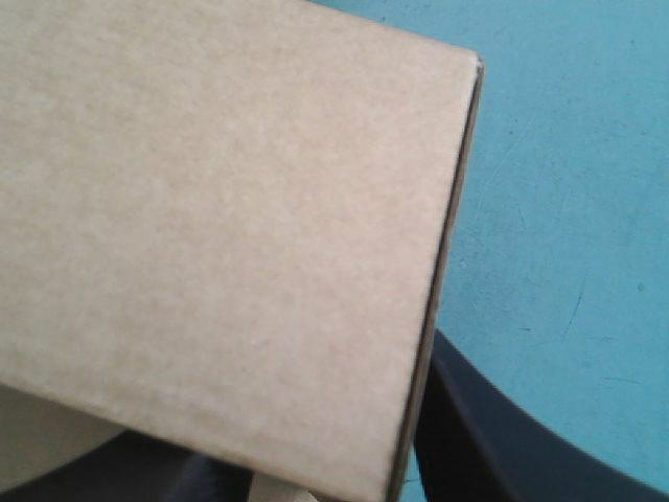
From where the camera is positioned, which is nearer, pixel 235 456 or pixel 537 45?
pixel 235 456

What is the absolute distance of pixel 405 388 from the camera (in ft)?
0.25

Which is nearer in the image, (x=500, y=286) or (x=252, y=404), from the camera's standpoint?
(x=252, y=404)

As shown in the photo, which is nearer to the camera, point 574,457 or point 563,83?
point 574,457

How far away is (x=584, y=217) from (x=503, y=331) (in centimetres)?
8.8

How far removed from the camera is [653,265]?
30.3cm

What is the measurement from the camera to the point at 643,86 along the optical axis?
1.122 feet

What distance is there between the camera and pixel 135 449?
0.231 ft

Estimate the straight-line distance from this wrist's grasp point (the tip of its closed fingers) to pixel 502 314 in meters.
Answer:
0.19

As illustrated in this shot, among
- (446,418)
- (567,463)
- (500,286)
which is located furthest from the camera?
(500,286)

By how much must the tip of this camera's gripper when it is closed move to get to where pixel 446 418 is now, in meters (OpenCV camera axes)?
(0.018, 0.001, -0.032)

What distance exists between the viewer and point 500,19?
0.35 m

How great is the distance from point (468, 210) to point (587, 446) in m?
0.14

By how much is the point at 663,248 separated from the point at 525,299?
3.63 inches

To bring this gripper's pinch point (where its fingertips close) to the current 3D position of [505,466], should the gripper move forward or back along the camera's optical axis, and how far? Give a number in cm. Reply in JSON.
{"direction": "back", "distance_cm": 5.4}

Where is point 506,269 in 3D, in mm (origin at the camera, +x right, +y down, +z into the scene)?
(99, 24, 295)

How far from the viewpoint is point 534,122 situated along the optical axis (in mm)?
327

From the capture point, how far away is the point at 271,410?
0.07 m

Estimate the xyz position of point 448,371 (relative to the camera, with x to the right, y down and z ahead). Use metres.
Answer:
(0.021, 0.027, 0.096)

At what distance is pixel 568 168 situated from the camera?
1.045 feet

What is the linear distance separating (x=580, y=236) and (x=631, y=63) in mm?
133

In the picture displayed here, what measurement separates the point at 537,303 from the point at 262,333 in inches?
9.81

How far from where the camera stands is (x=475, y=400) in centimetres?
8.7

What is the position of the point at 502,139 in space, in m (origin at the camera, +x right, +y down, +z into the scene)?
(0.105, -0.054, 0.322)

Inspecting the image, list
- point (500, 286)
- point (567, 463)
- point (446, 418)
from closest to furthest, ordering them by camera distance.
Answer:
point (567, 463), point (446, 418), point (500, 286)

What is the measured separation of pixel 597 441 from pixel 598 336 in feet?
0.18

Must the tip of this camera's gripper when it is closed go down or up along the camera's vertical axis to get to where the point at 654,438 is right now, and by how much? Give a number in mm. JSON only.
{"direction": "down", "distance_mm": 79}
